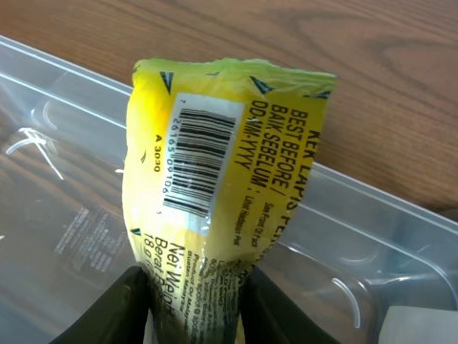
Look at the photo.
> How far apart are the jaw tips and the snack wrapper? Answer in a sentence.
Right now, the snack wrapper is 5.5 cm from the gripper tips.
